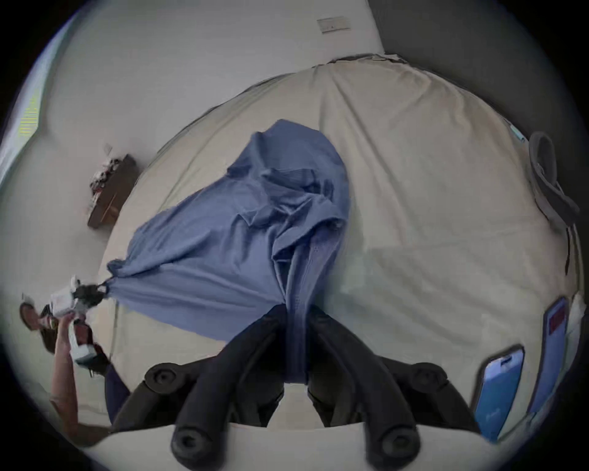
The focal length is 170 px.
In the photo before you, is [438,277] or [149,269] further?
[149,269]

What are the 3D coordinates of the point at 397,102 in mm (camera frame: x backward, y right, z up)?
(-273, 234, 302)

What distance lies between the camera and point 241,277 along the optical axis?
18.7 centimetres

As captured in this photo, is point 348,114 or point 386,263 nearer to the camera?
point 386,263

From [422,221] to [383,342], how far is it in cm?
13.5

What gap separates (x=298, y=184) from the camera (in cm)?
21.8

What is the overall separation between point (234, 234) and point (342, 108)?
0.363 metres

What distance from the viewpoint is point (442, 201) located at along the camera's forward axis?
0.522 feet

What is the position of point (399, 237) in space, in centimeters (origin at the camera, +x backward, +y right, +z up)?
(-16.5, 11.3, -0.1)

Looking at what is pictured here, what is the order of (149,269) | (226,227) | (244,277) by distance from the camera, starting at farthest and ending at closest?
(149,269), (226,227), (244,277)

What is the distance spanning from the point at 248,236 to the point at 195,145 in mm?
633

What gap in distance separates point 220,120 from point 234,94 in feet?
1.557

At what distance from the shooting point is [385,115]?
26.4 cm

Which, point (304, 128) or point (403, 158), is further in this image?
point (304, 128)

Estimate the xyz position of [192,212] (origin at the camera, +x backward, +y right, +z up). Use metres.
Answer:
(-0.304, -0.199, 0.046)

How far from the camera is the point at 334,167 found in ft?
0.741

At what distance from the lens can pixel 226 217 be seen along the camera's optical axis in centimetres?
24.9

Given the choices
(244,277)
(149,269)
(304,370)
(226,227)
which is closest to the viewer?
(304,370)

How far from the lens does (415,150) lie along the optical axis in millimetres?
204

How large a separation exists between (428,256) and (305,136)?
265 millimetres

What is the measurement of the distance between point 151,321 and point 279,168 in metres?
0.374

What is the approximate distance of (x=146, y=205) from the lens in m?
0.523

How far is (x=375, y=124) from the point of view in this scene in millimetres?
258
